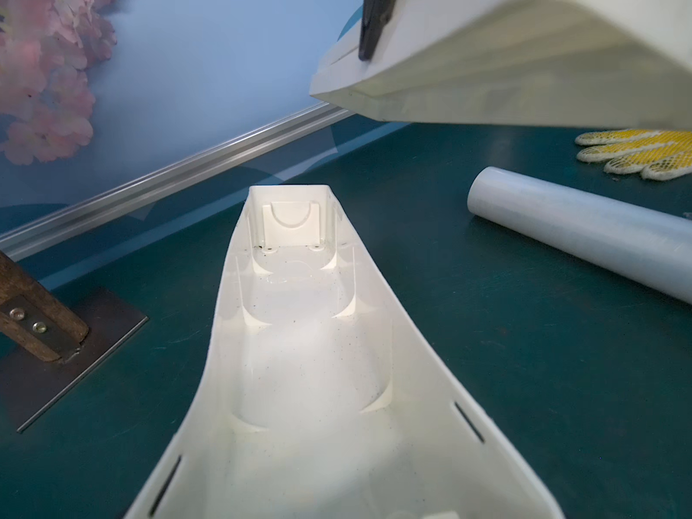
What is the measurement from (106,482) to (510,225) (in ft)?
1.290

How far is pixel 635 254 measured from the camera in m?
0.221

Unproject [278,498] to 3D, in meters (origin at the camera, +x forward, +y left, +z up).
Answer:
(0.149, 0.036, -0.120)

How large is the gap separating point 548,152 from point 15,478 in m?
0.616

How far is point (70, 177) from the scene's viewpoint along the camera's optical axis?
0.393 meters

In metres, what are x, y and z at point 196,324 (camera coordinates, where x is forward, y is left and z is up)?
(0.294, 0.156, -0.064)

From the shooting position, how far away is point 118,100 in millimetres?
385

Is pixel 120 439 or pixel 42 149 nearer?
pixel 120 439

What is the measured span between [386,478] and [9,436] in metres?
0.340

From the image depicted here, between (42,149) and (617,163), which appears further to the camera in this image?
(42,149)

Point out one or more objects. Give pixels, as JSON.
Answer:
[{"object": "lid", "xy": [556, 68]}]

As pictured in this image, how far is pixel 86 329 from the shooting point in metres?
0.312

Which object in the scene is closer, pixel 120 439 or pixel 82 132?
pixel 120 439

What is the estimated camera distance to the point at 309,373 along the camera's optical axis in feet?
0.669

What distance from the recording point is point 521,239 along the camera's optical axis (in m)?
0.283

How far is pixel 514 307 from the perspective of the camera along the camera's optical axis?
23.5cm

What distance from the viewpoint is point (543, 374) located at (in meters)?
0.196
